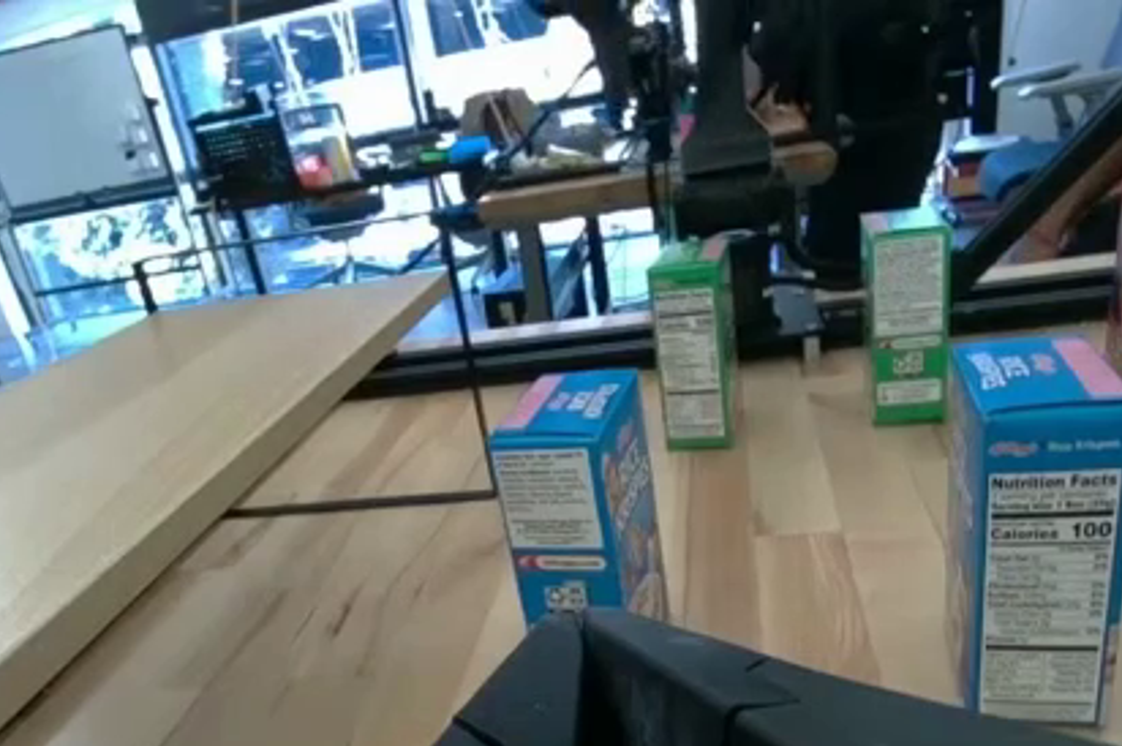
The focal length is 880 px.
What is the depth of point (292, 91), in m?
3.351
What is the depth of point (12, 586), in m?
0.221
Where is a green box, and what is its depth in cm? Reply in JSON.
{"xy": [905, 235], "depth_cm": 50.2}
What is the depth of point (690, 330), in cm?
54.6
